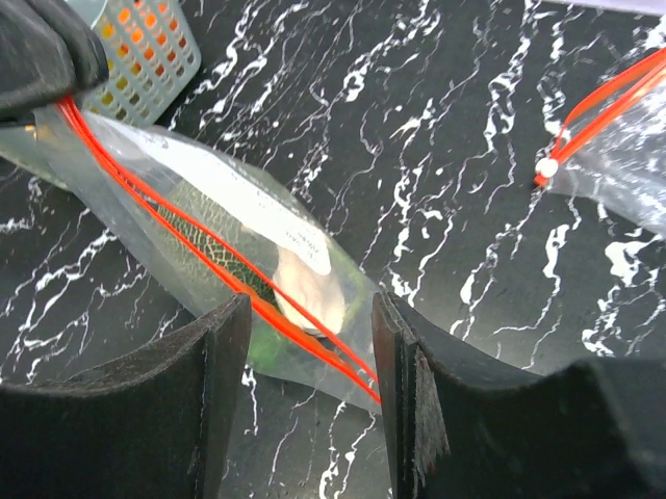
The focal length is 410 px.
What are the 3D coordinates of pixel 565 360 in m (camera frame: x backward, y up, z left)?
(-0.317, -0.084, -0.181)

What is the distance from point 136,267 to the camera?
0.415 meters

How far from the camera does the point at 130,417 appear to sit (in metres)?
0.063

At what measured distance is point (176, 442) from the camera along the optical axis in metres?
0.082

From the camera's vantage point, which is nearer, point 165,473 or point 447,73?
point 165,473

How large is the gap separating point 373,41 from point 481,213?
25.6 centimetres

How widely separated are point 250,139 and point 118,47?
15.0 centimetres

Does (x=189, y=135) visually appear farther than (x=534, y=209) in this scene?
Yes

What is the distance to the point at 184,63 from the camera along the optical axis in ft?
1.551

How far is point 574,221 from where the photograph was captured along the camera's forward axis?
0.358 meters

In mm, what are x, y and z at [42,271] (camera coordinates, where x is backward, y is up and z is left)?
(-433, -20, 312)

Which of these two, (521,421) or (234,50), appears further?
(234,50)

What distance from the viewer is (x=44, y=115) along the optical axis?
0.150m

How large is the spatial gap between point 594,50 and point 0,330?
680 millimetres

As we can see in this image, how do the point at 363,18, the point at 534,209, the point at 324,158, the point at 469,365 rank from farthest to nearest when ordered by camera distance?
1. the point at 363,18
2. the point at 324,158
3. the point at 534,209
4. the point at 469,365

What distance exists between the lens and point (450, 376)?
0.070 meters

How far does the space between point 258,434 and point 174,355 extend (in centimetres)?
28.1

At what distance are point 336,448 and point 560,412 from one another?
31.4 centimetres

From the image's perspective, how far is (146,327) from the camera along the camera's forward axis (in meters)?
0.388

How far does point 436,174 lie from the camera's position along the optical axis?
0.399 m

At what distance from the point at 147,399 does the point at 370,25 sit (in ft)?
1.722

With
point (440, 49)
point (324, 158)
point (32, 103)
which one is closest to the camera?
point (32, 103)

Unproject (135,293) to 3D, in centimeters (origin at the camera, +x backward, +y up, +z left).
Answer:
(-40.4, -4.0, 19.6)
